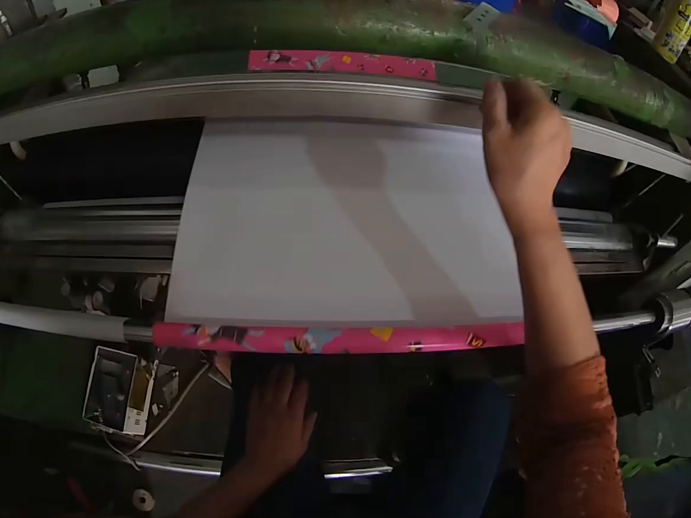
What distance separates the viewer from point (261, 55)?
771 millimetres

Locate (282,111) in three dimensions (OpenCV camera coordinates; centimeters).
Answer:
(-5.9, -13.8, 31.5)

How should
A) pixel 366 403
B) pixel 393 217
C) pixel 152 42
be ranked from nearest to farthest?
1. pixel 152 42
2. pixel 393 217
3. pixel 366 403

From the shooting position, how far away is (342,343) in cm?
35.8

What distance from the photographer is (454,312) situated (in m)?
0.414

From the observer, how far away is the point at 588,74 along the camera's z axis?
0.316 meters

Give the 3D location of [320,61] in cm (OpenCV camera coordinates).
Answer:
(-5.9, -48.0, 78.6)

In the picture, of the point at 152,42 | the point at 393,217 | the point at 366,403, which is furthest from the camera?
the point at 366,403

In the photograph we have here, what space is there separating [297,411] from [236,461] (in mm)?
113

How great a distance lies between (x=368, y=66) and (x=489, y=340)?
713mm

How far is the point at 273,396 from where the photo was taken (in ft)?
1.505

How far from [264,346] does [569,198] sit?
0.590 m

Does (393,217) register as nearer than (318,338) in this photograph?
No

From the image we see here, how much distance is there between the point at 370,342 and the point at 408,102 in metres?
0.239

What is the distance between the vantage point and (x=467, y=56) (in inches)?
12.41

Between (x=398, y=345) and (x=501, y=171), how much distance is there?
7.97 inches

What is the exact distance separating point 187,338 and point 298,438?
0.212m

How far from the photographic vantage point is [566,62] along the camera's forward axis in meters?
0.310

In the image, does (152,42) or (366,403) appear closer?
(152,42)

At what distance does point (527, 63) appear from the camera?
31.5 centimetres

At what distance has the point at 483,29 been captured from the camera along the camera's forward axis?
0.289 metres

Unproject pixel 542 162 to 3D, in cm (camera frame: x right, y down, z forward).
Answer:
(14.5, -7.0, 23.0)
